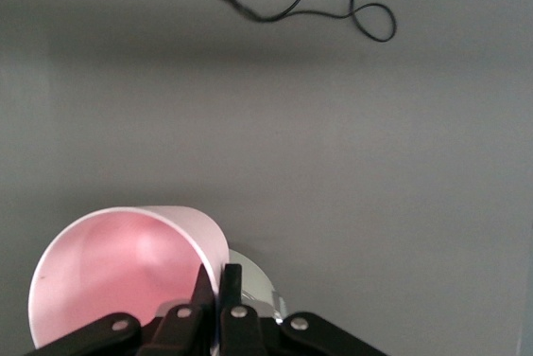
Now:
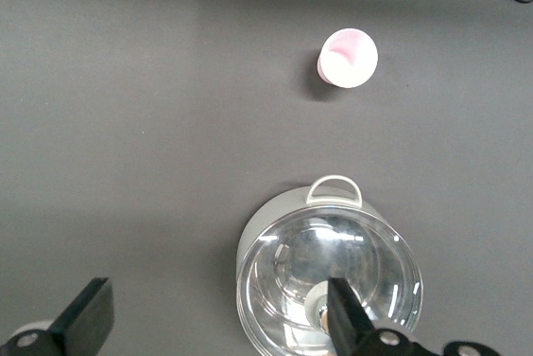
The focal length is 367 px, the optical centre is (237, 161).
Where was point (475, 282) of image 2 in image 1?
[365, 317]
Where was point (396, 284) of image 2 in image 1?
hidden
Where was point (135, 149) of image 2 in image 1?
[6, 221]
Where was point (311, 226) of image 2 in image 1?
hidden
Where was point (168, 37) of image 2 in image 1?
[24, 104]
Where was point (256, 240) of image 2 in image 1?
hidden
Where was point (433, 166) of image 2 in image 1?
[311, 209]
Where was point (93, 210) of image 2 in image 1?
out of view
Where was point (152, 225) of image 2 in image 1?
hidden
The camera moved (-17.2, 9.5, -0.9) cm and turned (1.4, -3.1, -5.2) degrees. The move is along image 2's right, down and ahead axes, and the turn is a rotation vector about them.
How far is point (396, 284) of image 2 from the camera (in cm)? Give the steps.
Match in image 1: hidden, so can't triangulate
Estimated depth ≈ 51.1 cm
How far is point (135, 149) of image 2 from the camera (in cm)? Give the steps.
Match in image 1: (6, 221)
Lens distortion: small
Without the rotation = (6, 221) rotated by (-1.4, 3.1, 5.2) degrees = (27, 208)
Parallax in x = 27 - 135 = -108 px
Pixels from centre = 27 - 237 = -210 px
Depth = (focal length × move right - pixels from centre × move ahead) / parallax = (367 × (-17.2) - (-210) × (-0.9)) / (-108) = (-6312.4 - 189) / (-108) = -6501.4 / (-108) = 60.2 cm
